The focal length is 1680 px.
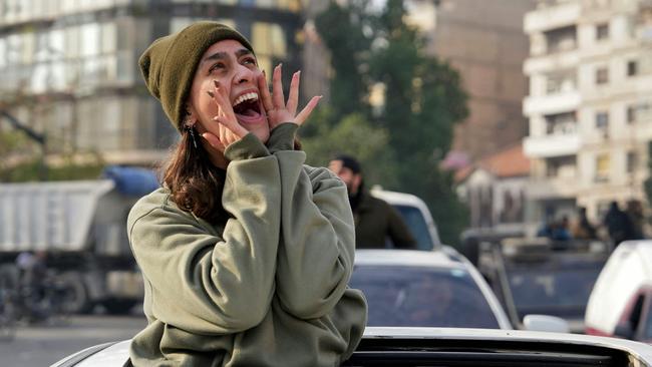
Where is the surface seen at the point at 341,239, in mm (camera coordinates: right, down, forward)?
(33, 118, 3553)

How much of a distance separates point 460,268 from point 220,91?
18.3 ft

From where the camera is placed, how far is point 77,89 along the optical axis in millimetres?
64375

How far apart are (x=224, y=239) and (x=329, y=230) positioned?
0.72ft

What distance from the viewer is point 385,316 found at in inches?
328

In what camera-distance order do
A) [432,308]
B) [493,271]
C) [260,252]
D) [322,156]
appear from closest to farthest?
[260,252] → [432,308] → [493,271] → [322,156]

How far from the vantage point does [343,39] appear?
231 feet

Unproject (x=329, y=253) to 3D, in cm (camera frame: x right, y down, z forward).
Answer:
(1, 14, 345)

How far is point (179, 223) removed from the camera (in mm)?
3580

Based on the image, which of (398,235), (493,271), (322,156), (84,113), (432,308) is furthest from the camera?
(84,113)

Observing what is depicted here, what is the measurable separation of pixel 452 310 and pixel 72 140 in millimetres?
58934

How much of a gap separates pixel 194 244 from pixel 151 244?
0.40 ft

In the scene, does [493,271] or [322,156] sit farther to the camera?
[322,156]

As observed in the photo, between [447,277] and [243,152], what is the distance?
5.40 meters

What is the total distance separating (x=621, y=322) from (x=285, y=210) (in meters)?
7.27

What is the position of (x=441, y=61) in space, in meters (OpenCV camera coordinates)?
(5.07, -5.33, 73.44)

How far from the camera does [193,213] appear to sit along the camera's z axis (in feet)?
11.9

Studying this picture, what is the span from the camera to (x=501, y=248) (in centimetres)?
1772

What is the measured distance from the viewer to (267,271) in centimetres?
340

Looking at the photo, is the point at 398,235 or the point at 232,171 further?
the point at 398,235

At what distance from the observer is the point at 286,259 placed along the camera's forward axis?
3.43m

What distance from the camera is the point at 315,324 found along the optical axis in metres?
3.53

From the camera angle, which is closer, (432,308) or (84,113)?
(432,308)
